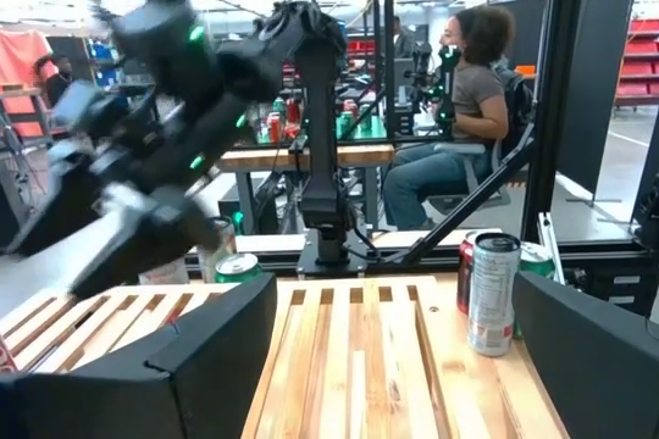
> Leaving out the nearer of the green can located at (239, 268) and the red can located at (0, 361) to the camera, is the green can located at (239, 268) the one left?
A. no B. yes
B
> To stack the red can located at (0, 361) on top of the black-topped can located at (497, 245), which way across the picture must the red can located at (0, 361) be moved, right or left?
A. left B. right
B
> Would pushing the green can located at (239, 268) toward the gripper mean moving it rightward in the camera's view?
A. no B. yes
B
> To bring the black-topped can located at (497, 245) toward the green can located at (239, 268), should the gripper drag it rightward in the image?
A. no B. yes
A
> Which side edge, right or left, could the red can located at (0, 361) reach only after the longer sideways trip?
A. right B. left
A
